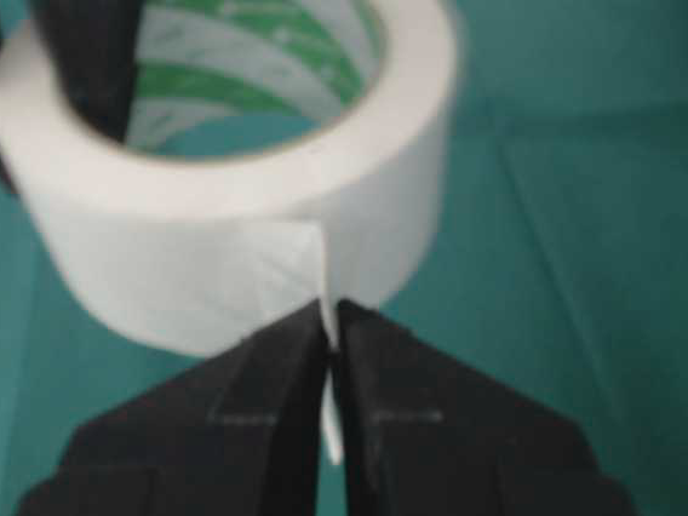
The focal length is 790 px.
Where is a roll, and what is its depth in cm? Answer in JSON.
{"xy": [185, 253], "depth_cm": 13.7}
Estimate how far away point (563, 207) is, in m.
0.38
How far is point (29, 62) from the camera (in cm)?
15.0
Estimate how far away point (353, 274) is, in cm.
15.3
